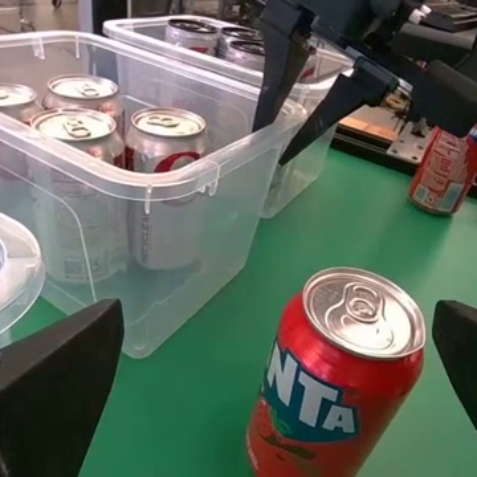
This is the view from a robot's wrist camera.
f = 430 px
**If you listed the objects in the order a Hebrew reader scans a line, which comes last, the silver can at pixel (84, 92) or the red can at pixel (346, 362)?**
the silver can

**Counting items across the picture from one side, which side, right or left, should you count from for the silver can at pixel (84, 92) to be counted after the red can at pixel (346, 362)?**
right

